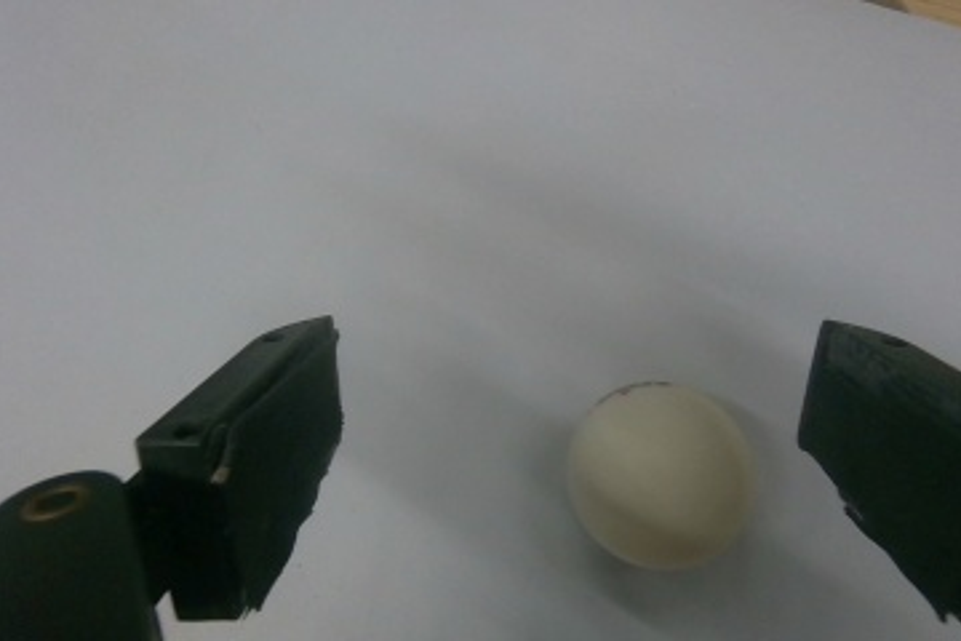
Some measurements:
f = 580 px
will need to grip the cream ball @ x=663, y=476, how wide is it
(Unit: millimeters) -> 38 millimeters, roughly.
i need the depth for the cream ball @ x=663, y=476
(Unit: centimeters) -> About 11.4 centimeters from the camera.
